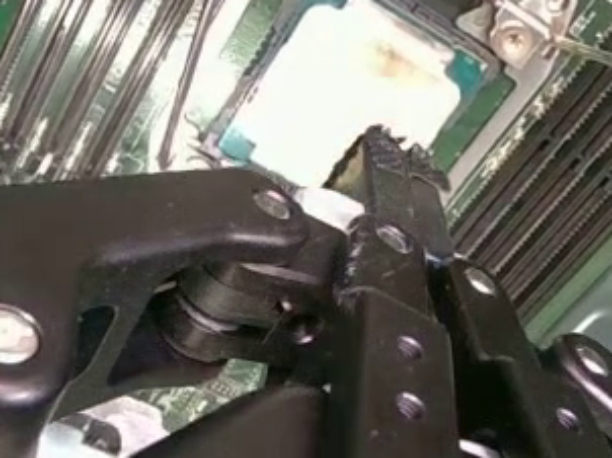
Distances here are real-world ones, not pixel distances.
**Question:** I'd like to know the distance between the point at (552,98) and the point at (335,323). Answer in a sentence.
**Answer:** The point at (335,323) lies at a distance from the point at (552,98) of about 12 cm.

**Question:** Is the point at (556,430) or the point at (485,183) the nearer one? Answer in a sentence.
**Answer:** Comparing the point at (556,430) with the point at (485,183), the nearer to the camera is the point at (556,430).

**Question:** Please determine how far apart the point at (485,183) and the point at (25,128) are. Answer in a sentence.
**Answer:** The actual distance between the point at (485,183) and the point at (25,128) is close to 12 cm.

